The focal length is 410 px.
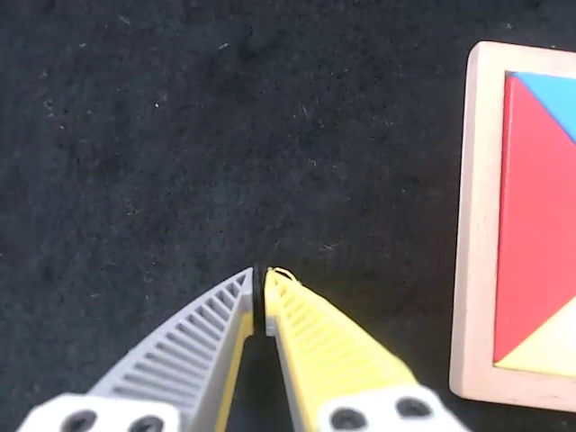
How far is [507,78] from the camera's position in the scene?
14.0 centimetres

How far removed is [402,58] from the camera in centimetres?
14.7

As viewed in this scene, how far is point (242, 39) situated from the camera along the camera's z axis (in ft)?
0.481

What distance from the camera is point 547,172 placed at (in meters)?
0.136

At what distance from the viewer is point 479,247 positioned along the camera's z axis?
0.132 metres

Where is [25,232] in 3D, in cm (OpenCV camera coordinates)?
(-8.3, 0.7, 13.5)

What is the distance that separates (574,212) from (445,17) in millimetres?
81

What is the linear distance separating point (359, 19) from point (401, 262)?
0.088m

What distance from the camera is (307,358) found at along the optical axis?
8.8 cm

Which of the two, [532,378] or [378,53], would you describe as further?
[378,53]

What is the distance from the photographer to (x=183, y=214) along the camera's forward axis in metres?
0.137

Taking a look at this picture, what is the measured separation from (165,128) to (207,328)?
0.074 m

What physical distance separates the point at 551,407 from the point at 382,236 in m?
0.072

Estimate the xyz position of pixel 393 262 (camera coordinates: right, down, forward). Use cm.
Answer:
(3.9, 1.7, 13.8)

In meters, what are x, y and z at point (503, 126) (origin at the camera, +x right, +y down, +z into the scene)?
(0.075, -0.028, 0.138)

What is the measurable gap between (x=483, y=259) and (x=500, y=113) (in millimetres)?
50

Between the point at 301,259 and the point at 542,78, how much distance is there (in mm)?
102

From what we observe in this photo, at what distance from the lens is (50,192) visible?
0.449ft

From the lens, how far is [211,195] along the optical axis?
139 mm
